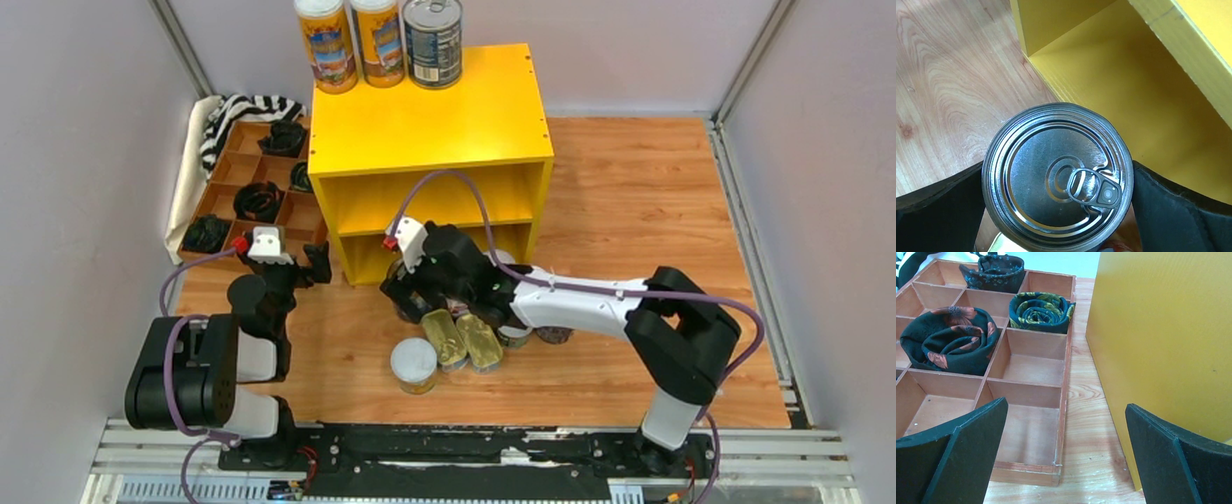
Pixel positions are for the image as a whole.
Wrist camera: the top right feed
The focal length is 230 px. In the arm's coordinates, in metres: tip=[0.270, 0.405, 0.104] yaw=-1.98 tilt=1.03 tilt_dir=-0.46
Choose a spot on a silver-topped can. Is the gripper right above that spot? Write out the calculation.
Silver-topped can: at (1058, 179)
Spot straight below the gripper: (1059, 166)
Offset right in the picture ≈ -0.002 m
Offset up in the picture ≈ -0.007 m
Picture right, in the arm's axes = (cos(yaw), sin(yaw)) = (cos(-1.98), sin(-1.98)) = (-0.398, -0.917)
Picture up, in the arm's axes = (-sin(yaw), cos(yaw)) = (0.917, -0.398)
Move = offset right × picture right + offset up × picture up = -0.002 × (-0.398, -0.917) + (-0.007) × (0.917, -0.398) = (-0.006, 0.005) m
Target = tip + move = (0.270, 0.405) + (-0.006, 0.005) = (0.264, 0.410) m
Distance to move = √((-0.006)² + 0.005²) = 0.008 m
Lined up (within 0.02 m)? 0.008 < 0.02, so yes
